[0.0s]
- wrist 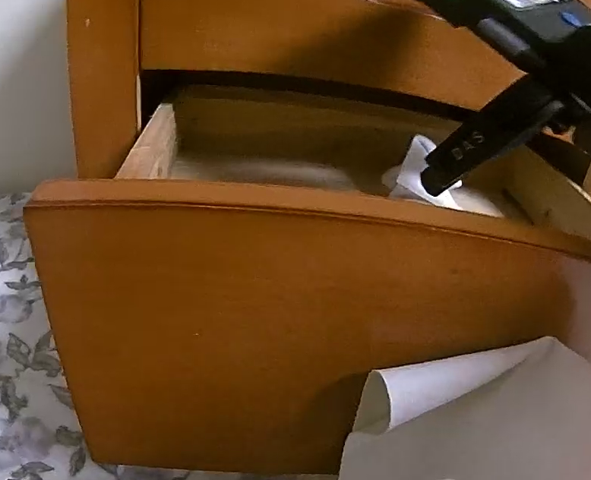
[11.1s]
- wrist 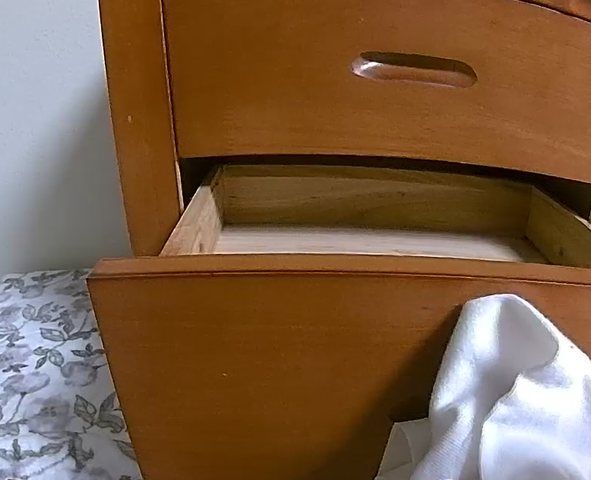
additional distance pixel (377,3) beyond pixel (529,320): 16 cm
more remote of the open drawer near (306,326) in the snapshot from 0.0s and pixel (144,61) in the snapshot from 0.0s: pixel (144,61) in the snapshot from 0.0s
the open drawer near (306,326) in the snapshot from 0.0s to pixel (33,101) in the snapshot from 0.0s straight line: 71 cm
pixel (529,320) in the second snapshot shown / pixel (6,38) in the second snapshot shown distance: 89 cm
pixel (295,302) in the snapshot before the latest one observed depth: 16 cm
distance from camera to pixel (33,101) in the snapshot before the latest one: 67 cm
